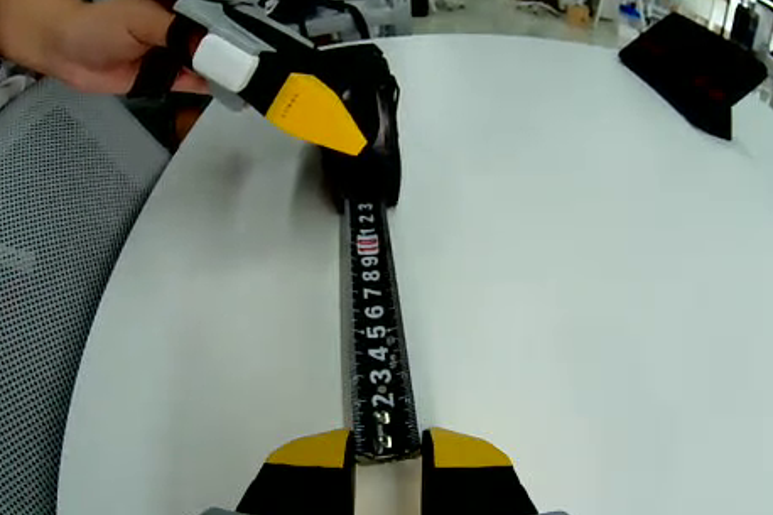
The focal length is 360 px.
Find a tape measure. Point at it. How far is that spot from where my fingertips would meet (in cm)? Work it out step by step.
Where the fingertips would meet: at (400, 416), depth ≈ 12.5 cm
Tape measure: at (382, 395), depth ≈ 12.1 cm
Ahead = object depth - fingertip depth = 12.1 - 12.5 = -0.4 cm
Right of the fingertips ≈ -0.7 cm
Down from the fingertips ≈ -1.1 cm
Total distance = √(ahead² + right² + down²) = √((-0.4)² + (-0.7)² + (-1.1)²) = 1.4 cm
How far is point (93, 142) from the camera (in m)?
0.22
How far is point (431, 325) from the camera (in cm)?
16.7
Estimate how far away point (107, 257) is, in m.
0.22
